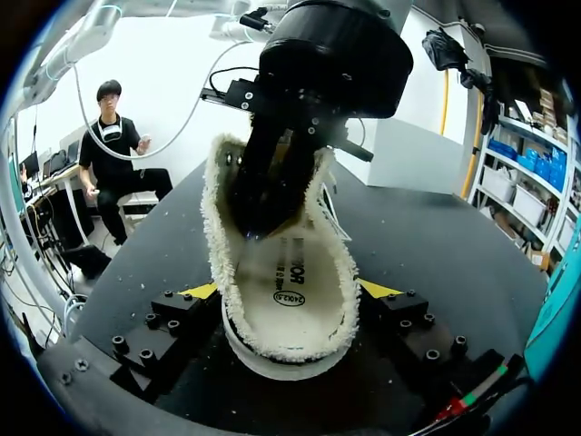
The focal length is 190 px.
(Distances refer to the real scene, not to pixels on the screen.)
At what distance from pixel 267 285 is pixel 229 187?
0.07 m

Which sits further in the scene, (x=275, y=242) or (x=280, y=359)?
(x=275, y=242)

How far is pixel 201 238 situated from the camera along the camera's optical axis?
0.579ft

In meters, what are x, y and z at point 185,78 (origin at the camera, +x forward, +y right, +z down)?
(0.989, -0.791, -1.021)

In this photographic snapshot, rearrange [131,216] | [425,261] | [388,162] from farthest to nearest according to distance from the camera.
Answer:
[131,216]
[388,162]
[425,261]

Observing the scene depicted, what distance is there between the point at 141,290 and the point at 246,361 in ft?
0.35

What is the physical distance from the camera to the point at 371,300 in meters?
0.08

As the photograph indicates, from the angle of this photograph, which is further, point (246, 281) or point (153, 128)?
point (153, 128)

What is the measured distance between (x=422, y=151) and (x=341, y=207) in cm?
24.5

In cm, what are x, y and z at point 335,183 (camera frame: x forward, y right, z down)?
(34.5, 8.0, -6.0)

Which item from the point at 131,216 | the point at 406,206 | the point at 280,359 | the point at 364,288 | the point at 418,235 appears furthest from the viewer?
the point at 131,216

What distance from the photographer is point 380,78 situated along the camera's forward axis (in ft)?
0.21

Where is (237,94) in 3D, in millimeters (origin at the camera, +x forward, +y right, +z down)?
(103, -35, -79)

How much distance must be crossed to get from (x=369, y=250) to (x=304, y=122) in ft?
0.44

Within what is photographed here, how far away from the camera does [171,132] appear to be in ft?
3.99

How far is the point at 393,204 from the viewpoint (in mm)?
282

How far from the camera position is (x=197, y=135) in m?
1.29

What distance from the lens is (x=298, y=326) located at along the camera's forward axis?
81 millimetres

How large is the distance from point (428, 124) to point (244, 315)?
5.941 feet

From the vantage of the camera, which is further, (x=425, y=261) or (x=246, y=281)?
(x=425, y=261)

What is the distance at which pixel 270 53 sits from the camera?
69 mm

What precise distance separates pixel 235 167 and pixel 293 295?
3.75 inches

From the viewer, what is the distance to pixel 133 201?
1.48 m
